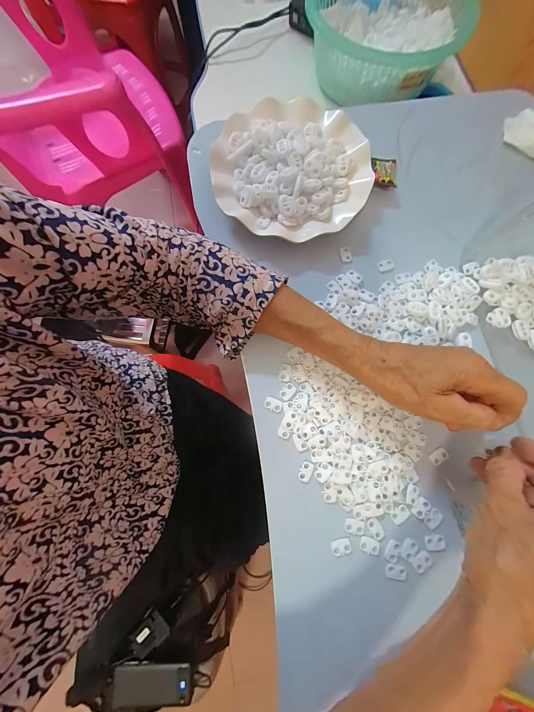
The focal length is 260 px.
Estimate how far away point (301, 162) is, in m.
0.29
